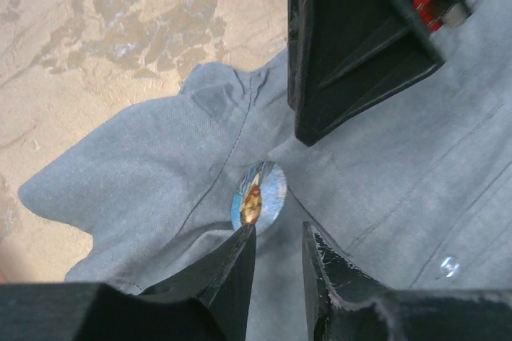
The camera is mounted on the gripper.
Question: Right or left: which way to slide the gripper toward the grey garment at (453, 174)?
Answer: right

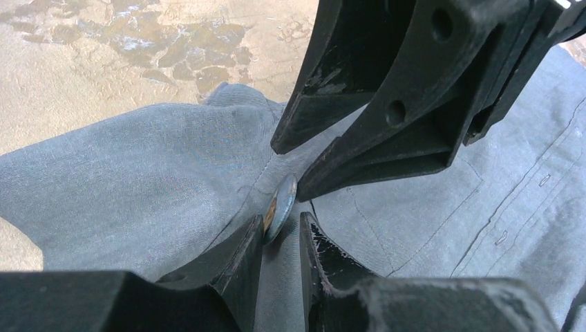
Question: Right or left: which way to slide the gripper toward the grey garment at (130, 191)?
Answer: left

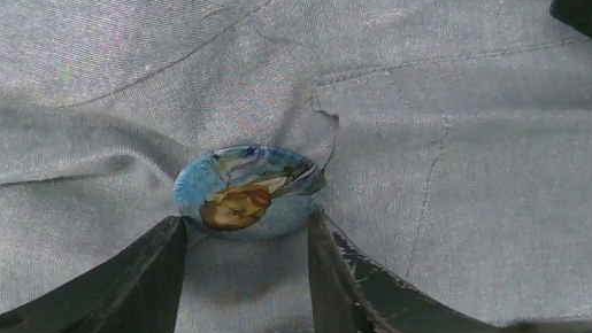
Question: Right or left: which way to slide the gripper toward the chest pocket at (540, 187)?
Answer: right

